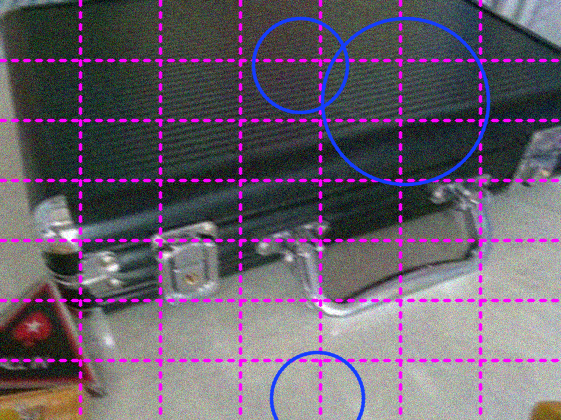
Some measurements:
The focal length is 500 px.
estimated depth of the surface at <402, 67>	270 mm
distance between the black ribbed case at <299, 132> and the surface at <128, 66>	100 mm
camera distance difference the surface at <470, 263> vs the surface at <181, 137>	33 mm
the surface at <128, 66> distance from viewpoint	255 mm
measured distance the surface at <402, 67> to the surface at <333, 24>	61 mm
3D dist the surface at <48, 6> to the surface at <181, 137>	158 mm
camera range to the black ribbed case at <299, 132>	220 mm
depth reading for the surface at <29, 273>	236 mm
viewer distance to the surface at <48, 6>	300 mm
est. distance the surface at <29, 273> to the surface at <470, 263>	216 mm
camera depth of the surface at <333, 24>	307 mm
